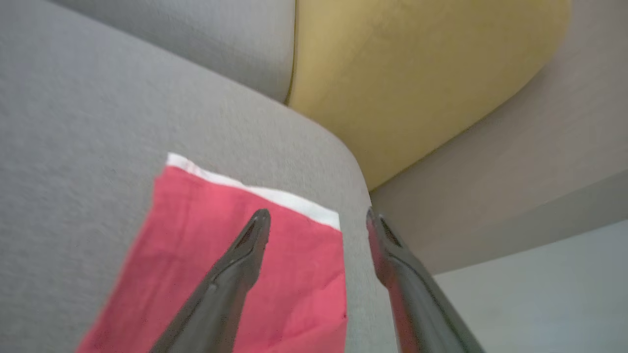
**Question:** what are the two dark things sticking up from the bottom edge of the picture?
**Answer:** they're the two fingers of the gripper.

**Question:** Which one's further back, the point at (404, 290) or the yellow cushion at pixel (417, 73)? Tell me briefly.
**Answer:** the yellow cushion at pixel (417, 73)

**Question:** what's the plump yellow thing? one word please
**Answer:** cushion

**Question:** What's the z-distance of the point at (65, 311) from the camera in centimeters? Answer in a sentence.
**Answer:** That's 12.4 cm.

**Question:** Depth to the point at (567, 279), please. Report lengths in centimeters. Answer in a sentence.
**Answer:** I'd say 48.5 cm.

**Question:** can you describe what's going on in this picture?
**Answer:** a gripper with two dark fingers is reaching over a grey upholstered surface that looks like a sofa. a reddish-pink piece of fabric with a white edge lies under it, and there's a yellow cushion further back. a plain pale surface fills the right side.

